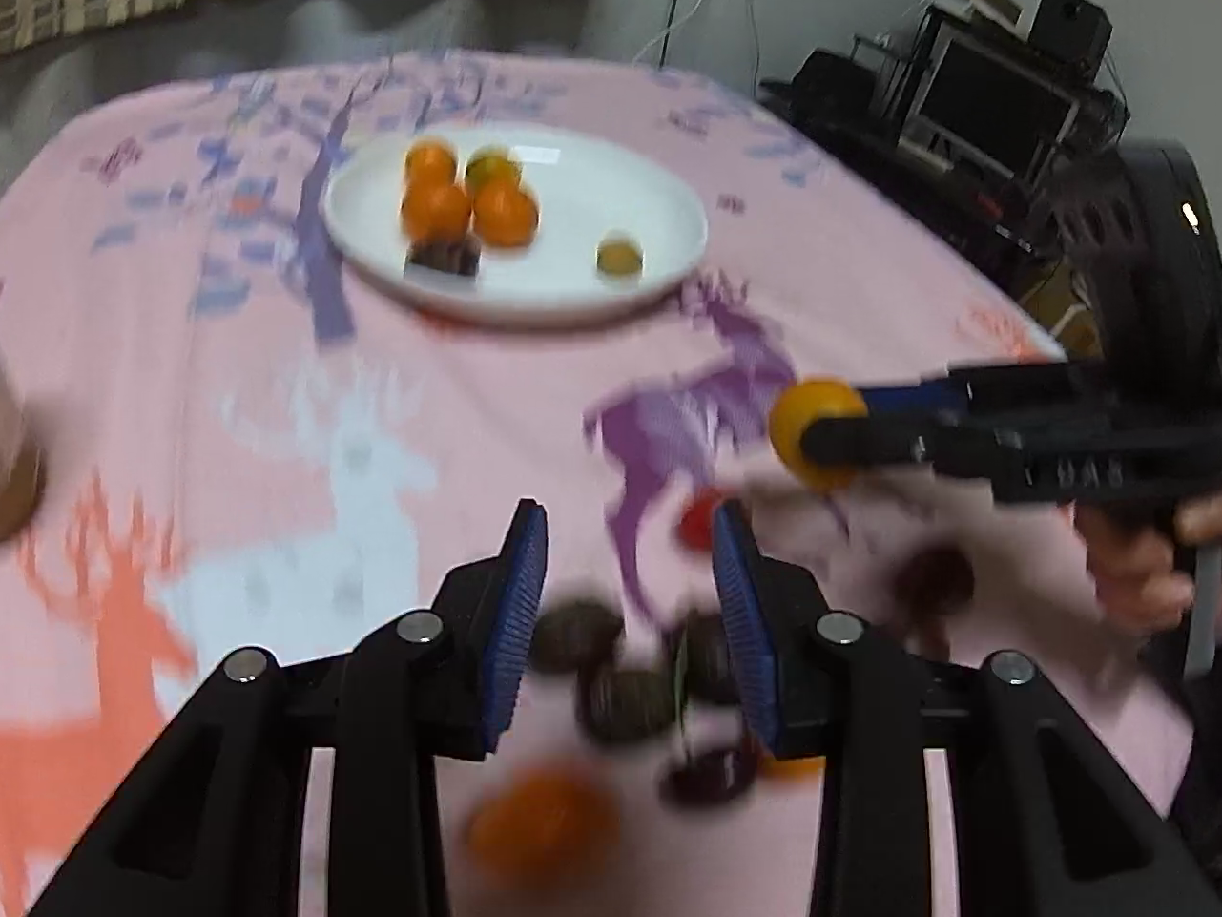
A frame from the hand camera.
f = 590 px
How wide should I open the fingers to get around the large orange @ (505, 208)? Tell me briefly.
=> Something like 40 millimetres.
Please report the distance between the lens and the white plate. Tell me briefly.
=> I'd say 450 millimetres.
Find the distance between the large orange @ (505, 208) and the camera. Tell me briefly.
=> The camera is 344 millimetres from the large orange @ (505, 208).
